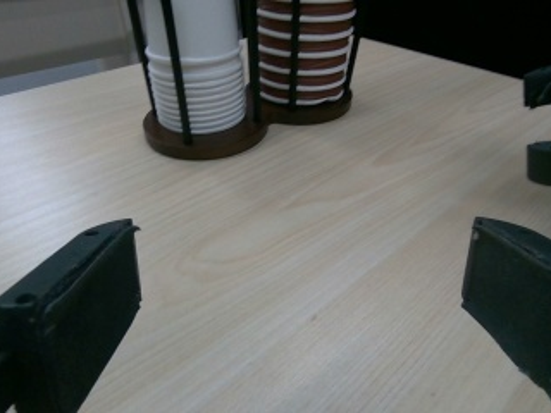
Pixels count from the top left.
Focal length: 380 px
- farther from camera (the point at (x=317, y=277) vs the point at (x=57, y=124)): point at (x=57, y=124)
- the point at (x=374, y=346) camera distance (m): 0.169
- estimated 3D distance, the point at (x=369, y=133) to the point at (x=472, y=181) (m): 0.095
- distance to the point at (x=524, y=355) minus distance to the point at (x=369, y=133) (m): -0.254
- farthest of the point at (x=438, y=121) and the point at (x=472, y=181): point at (x=438, y=121)
